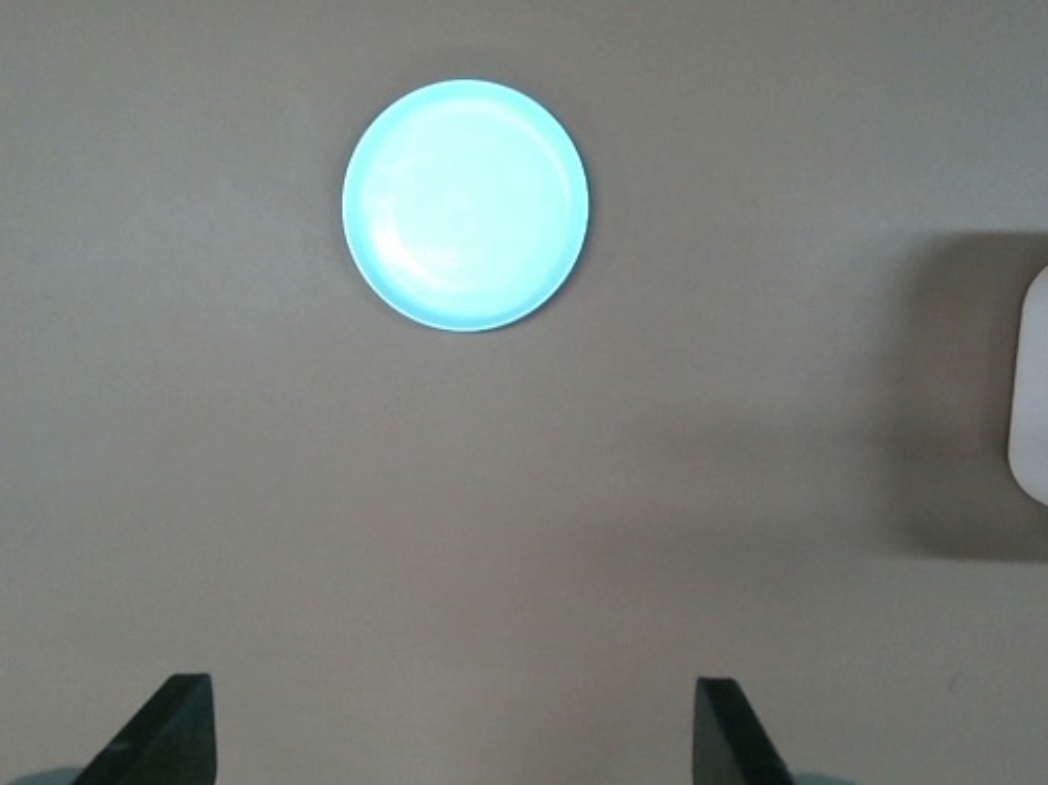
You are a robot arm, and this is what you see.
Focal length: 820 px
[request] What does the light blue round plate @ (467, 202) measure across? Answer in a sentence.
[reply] Edge to edge, the light blue round plate @ (467, 202) spans 18.4cm.
